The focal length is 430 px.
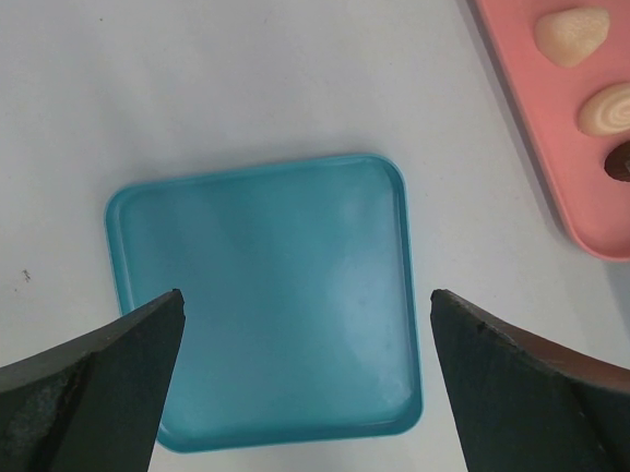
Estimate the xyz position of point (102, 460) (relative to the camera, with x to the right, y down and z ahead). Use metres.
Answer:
(-0.046, 0.049, 0.090)

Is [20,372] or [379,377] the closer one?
[20,372]

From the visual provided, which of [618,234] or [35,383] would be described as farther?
[618,234]

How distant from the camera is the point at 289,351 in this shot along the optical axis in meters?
0.284

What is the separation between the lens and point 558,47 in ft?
0.765

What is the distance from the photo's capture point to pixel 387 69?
25.0 centimetres

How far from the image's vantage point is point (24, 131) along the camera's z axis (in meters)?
0.265

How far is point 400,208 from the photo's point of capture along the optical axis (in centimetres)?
26.3

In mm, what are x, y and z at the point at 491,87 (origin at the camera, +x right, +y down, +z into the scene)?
(103, -86, 249)

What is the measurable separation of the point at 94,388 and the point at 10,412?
0.025 meters

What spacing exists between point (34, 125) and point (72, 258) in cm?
8.7

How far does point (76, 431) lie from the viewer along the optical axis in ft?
0.264

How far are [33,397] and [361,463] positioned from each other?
280 millimetres

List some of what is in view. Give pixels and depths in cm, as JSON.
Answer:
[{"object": "chocolate", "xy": [614, 108], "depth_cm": 23.3}]

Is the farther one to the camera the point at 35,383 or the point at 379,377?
the point at 379,377

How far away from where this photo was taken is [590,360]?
0.085 meters

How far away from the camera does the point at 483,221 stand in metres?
0.264
